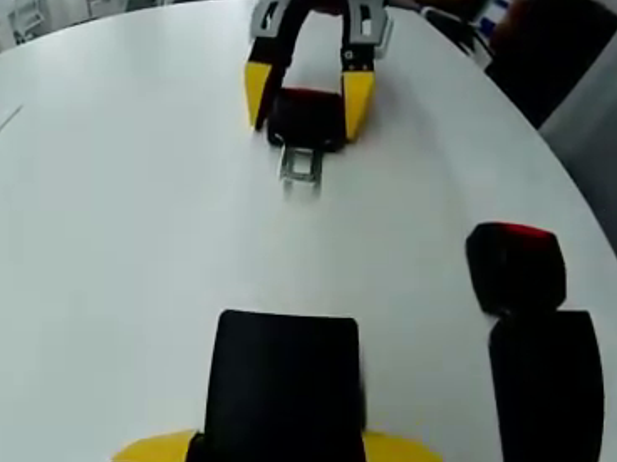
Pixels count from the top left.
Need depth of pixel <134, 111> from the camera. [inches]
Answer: 10.6 in
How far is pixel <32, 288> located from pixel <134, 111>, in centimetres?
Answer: 18.2 cm
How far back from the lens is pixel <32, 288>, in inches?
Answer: 5.8 in
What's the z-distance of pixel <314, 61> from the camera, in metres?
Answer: 0.354 m
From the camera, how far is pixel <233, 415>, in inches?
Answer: 3.5 in
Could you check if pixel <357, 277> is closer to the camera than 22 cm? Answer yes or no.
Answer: yes
